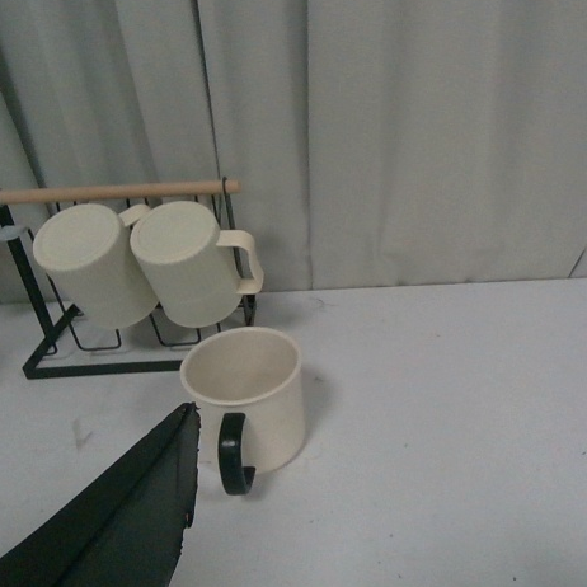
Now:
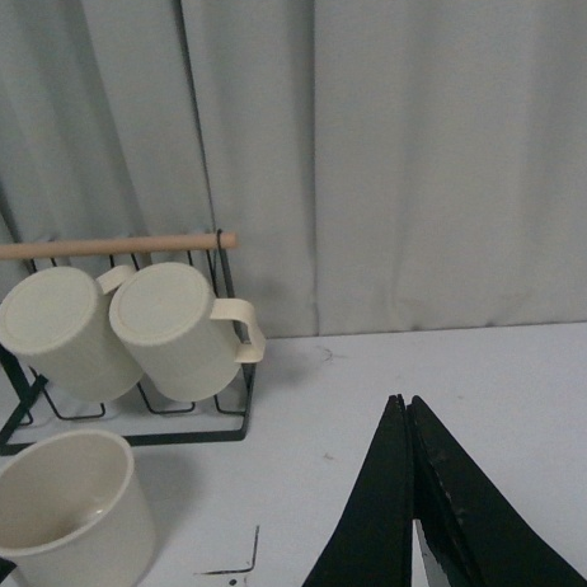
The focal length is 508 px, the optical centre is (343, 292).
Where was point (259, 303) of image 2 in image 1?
[259, 255]
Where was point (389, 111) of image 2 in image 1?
[371, 75]
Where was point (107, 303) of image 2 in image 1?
[128, 233]
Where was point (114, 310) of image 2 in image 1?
[134, 237]
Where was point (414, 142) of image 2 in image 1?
[394, 105]
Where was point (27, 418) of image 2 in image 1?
[52, 349]
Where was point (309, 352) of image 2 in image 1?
[303, 302]
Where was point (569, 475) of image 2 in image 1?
[530, 393]
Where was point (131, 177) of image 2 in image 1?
[148, 134]
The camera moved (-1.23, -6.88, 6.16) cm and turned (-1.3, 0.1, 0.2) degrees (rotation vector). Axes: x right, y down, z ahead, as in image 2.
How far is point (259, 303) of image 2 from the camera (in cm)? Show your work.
Same point in image 1: (259, 255)
Lens distortion: small
Corrected for the turn = (259, 255) rotated by (1.3, -0.1, -0.2) degrees = (258, 244)
Shift in y = 244 − 303 = -59 px
Pixels from centre = 244 − 292 = -48 px
Depth = (focal length × move down − pixels from centre × move ahead) ÷ shift = (508 × (-6.88) − (-48) × 6.16) ÷ (-59) = (-3495.04 − (-295.68)) ÷ (-59) = -3199.36 ÷ (-59) = 54.2 cm
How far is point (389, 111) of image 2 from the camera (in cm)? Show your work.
Same point in image 1: (371, 75)
Lens distortion: small
Corrected for the turn = (371, 75) rotated by (1.3, -0.1, -0.2) degrees = (370, 61)
Shift in y = 61 − 111 = -50 px
Pixels from centre = 61 − 292 = -231 px
Depth = (focal length × move down − pixels from centre × move ahead) ÷ shift = (508 × (-6.88) − (-231) × 6.16) ÷ (-50) = (-3495.04 − (-1422.96)) ÷ (-50) = -2072.08 ÷ (-50) = 41.4 cm
